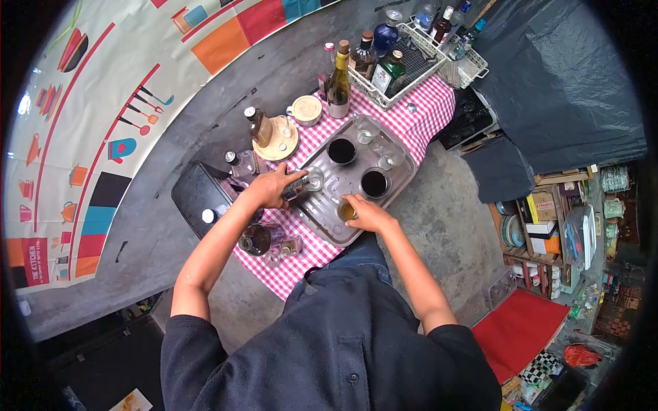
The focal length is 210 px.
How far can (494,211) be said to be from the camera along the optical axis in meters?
1.374

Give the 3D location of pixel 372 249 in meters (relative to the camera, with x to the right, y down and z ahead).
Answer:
(0.151, 0.150, 0.723)

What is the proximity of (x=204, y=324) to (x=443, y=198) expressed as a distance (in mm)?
1565

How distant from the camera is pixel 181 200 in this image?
0.452 m

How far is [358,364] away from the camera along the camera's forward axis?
18.3 cm

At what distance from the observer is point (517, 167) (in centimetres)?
93.4

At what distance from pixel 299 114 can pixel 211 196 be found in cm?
38.6

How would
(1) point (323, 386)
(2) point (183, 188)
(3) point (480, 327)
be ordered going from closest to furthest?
(1) point (323, 386) → (2) point (183, 188) → (3) point (480, 327)

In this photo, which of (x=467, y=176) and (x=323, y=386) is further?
(x=467, y=176)

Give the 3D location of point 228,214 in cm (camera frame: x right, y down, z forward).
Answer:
(-20.7, 1.6, 39.9)

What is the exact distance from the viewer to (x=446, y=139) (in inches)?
50.79

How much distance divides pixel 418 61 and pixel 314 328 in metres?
0.977

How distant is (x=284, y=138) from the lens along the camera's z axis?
663 mm

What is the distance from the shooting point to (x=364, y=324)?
25.7 centimetres

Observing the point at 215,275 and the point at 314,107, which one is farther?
the point at 314,107

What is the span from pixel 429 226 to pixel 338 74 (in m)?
1.251

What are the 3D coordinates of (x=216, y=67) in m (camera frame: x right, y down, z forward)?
(-0.247, -0.304, 0.338)

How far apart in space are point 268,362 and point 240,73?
57.3cm

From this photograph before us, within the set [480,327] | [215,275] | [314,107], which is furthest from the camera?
[480,327]

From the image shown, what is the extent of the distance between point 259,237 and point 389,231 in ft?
1.039

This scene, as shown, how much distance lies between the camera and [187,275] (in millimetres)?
303

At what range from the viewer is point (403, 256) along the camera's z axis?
436 millimetres

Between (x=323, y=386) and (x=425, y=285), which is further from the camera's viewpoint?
(x=425, y=285)
